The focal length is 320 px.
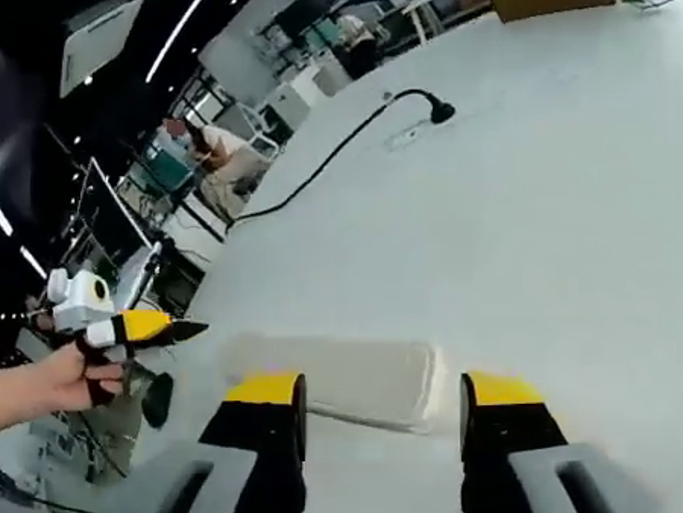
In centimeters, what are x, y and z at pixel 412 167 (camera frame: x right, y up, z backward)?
(8.6, 10.9, -37.8)

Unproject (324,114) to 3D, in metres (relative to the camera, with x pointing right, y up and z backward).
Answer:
(-0.058, 0.417, -0.885)

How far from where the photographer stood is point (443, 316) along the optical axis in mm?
226

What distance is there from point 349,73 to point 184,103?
366.8cm

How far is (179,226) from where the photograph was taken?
6.117 ft

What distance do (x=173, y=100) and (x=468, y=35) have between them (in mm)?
6571

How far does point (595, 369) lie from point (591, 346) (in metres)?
0.015

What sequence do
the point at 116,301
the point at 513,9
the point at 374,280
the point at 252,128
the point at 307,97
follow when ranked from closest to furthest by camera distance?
the point at 374,280 → the point at 513,9 → the point at 116,301 → the point at 252,128 → the point at 307,97

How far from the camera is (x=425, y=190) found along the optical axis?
0.332 metres

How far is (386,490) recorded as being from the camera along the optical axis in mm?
167

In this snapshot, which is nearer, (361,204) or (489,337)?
(489,337)

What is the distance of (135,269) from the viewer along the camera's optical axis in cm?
65.4

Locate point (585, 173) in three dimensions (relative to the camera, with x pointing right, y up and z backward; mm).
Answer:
(198, 65, -201)

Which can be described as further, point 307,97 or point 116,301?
point 307,97

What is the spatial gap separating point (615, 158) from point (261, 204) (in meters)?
0.651

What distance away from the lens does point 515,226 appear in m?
0.226

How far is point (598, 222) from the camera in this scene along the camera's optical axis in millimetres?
173

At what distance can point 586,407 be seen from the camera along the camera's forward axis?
121mm

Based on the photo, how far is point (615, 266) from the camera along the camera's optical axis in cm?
15.0

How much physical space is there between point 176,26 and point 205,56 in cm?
142.8

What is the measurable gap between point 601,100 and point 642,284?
0.222m

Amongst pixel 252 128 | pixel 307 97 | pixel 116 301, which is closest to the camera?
pixel 116 301

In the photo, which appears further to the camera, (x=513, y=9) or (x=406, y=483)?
(x=513, y=9)
